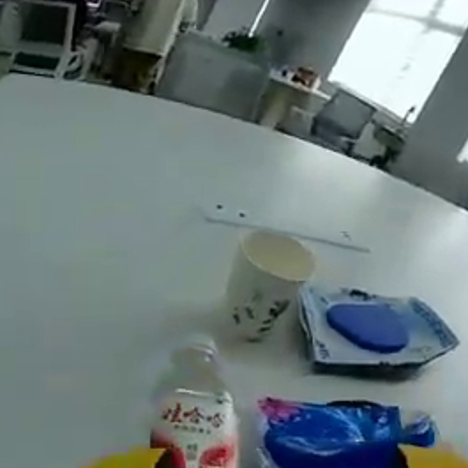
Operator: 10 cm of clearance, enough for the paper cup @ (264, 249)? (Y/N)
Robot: Y.
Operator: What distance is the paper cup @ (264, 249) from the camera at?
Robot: I'd estimate 32.7 cm.
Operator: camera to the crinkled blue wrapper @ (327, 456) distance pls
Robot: 21.6 cm.
